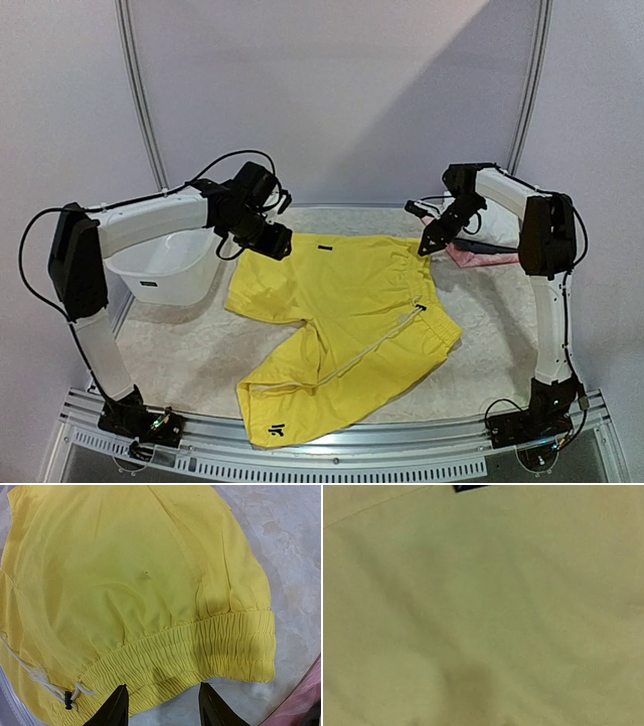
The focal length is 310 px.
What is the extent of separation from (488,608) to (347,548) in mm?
126

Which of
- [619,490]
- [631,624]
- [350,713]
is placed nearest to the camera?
[350,713]

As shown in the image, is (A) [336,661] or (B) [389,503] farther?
(B) [389,503]

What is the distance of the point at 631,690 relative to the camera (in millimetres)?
244

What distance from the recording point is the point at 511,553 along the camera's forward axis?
254 mm

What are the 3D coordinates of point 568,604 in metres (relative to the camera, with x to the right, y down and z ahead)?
(0.069, 0.000, 0.250)

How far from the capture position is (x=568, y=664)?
243 millimetres

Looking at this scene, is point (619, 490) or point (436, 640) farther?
point (619, 490)

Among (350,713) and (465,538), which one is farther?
(465,538)

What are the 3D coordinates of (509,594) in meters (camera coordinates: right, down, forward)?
(0.020, -0.008, 0.248)

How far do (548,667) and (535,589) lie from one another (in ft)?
0.207

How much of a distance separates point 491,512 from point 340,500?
0.133 metres

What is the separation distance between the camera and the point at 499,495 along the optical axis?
0.262 metres

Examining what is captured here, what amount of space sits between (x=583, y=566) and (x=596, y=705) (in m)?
0.116

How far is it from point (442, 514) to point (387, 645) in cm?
11.6

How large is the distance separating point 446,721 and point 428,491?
189mm

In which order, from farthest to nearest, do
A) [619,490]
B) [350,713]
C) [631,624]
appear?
[619,490]
[631,624]
[350,713]

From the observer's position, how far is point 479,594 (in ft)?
0.807

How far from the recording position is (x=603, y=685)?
242mm

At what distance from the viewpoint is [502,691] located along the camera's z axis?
0.773 ft

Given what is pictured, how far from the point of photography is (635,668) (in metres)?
0.246

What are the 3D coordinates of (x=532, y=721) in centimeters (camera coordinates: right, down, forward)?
(3.9, 9.1, 23.4)

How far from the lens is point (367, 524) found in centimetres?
24.6
